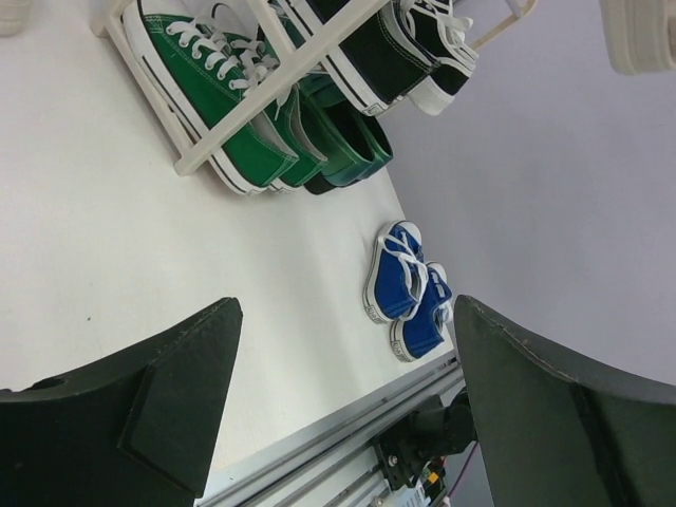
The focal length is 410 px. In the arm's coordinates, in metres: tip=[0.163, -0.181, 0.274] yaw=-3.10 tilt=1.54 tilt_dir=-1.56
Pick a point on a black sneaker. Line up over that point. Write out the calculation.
Black sneaker: at (374, 71)
Going straight down, the gripper lands at: (69, 430)
Error right in the picture ≈ 0.068 m
Error up in the picture ≈ 0.291 m
Picture right, in the arm's axes = (cos(yaw), sin(yaw)) = (cos(-3.10), sin(-3.10)) = (-0.999, -0.042)
Picture up, in the arm's axes = (-sin(yaw), cos(yaw)) = (0.042, -0.999)
Move = error right × picture right + error up × picture up = 0.068 × (-0.999, -0.042) + 0.291 × (0.042, -0.999) = (-0.056, -0.294) m
Target = tip + move = (0.163, -0.181) + (-0.056, -0.294) = (0.107, -0.475) m
Length of the move = √((-0.056)² + (-0.294)²) = 0.299 m
Lined up before the move (within 0.02 m)? 0.299 ≥ 0.02, so no
